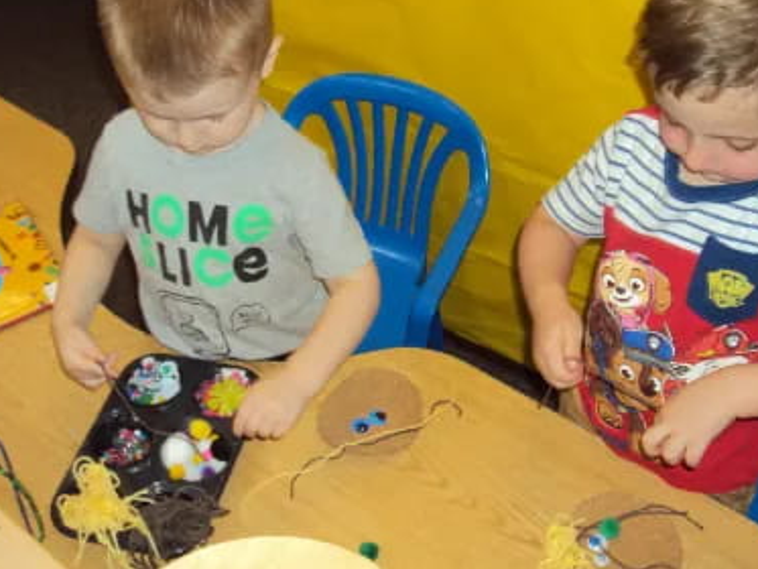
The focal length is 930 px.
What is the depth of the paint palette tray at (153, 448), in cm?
103.8
